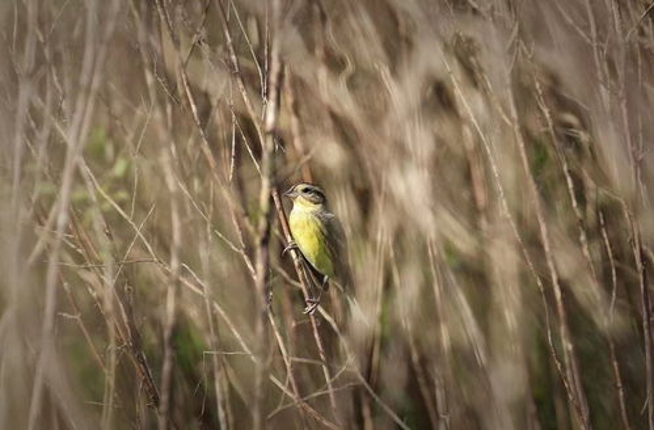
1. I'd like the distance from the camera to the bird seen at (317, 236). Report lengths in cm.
99.8 centimeters
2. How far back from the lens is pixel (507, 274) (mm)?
860 millimeters
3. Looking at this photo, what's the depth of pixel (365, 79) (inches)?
37.4 inches
